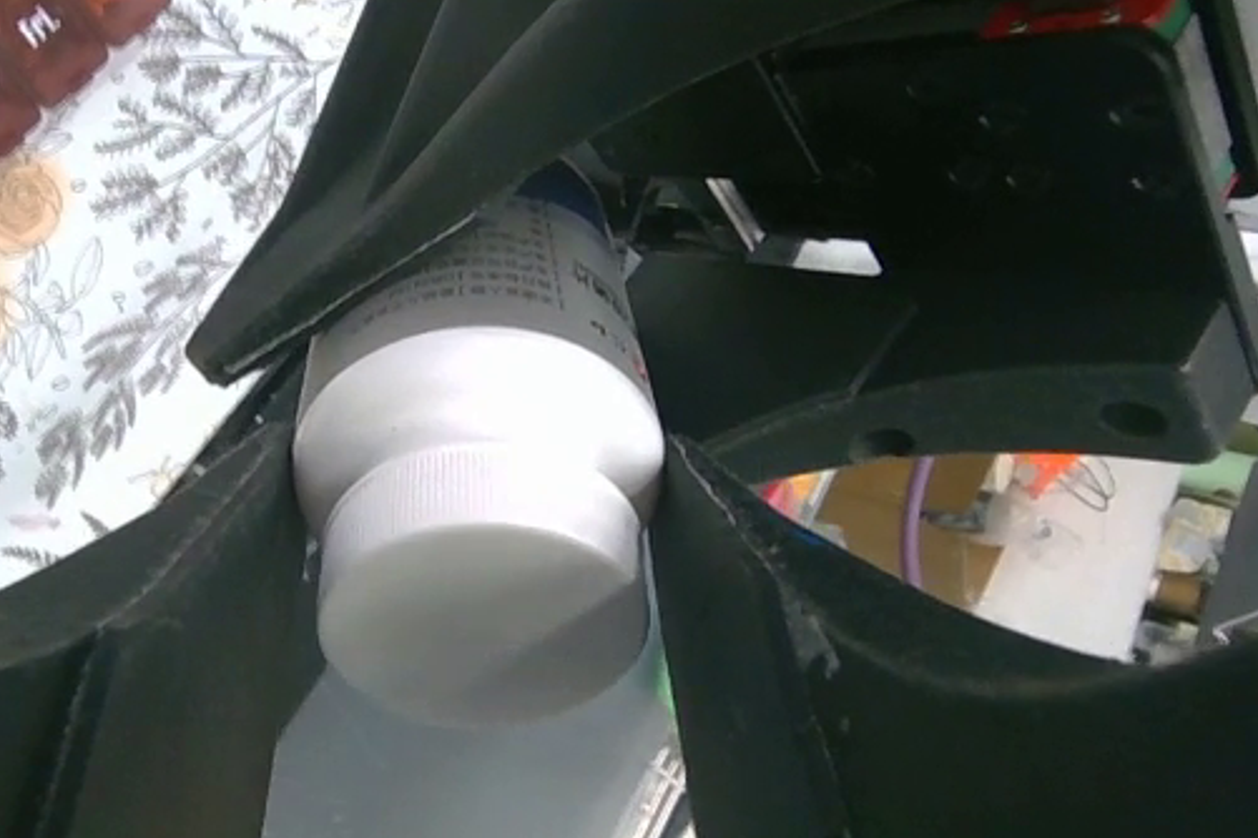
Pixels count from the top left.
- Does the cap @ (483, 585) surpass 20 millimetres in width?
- Yes
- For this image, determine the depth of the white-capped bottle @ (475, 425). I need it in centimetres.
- Roughly 11.5 centimetres
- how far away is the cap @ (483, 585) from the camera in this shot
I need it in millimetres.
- Roughly 109 millimetres
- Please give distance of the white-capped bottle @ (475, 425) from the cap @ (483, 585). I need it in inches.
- Roughly 0.7 inches
